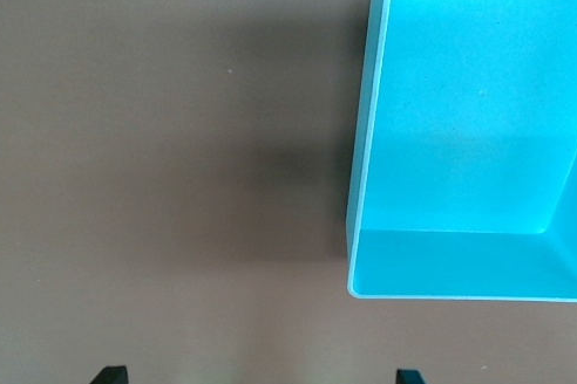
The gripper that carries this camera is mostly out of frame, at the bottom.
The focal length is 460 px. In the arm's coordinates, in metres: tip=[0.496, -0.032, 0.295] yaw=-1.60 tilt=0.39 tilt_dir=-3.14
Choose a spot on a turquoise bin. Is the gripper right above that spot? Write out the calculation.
Turquoise bin: pixel (510, 160)
Spot straight below the gripper: (276, 125)
Gap right in the image ≈ 0.229 m
Gap up in the image ≈ -0.038 m
Image right, in the arm's axes = (cos(yaw), sin(yaw)) = (cos(-1.60), sin(-1.60)) = (-0.029, -1.000)
Image up, in the arm's axes = (-sin(yaw), cos(yaw)) = (1.000, -0.029)
Move = gap right × image right + gap up × image up = 0.229 × (-0.029, -1.000) + (-0.038) × (1.000, -0.029) = (-0.045, -0.228) m
Target = tip + move = (0.496, -0.032) + (-0.045, -0.228) = (0.451, -0.260) m
Distance to move = √((-0.045)² + (-0.228)²) = 0.232 m
Lined up (within 0.02 m)? 0.232 ≥ 0.02, so no
